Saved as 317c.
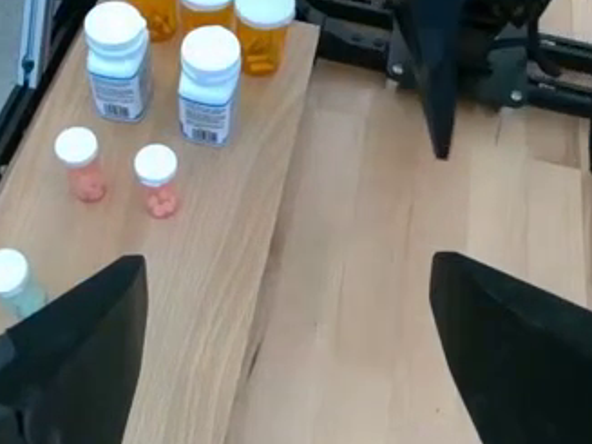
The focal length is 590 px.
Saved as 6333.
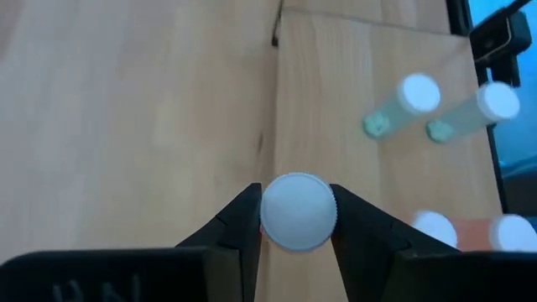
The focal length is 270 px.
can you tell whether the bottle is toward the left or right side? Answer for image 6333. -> right
